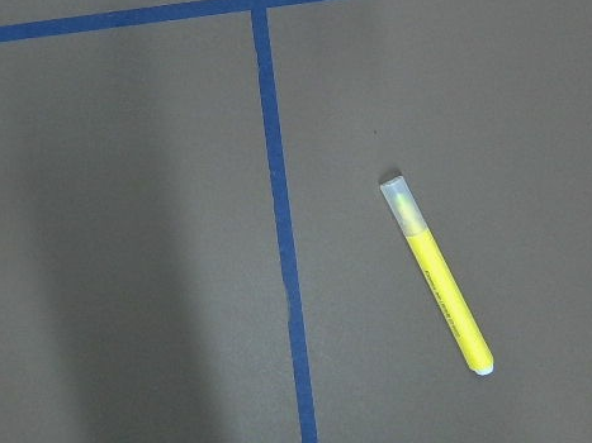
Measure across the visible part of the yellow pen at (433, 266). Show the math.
Real size ~ 13.7 cm
Edge pixels: (389, 177), (487, 374)
Size in pixels = sqrt((487 - 389)**2 + (374 - 177)**2) = 220 px
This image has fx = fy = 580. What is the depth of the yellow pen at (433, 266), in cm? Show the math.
Distance from the camera = focal length * real size / size in pixels = 580 * 13.7 / 220 = 36.1 cm
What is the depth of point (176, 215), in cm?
37.6
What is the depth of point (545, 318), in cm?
37.3
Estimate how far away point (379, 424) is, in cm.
37.7
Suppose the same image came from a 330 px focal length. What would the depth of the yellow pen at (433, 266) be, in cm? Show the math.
Distance from the camera = focal length * real size / size in pixels = 330 * 13.7 / 220 = 20.6 cm
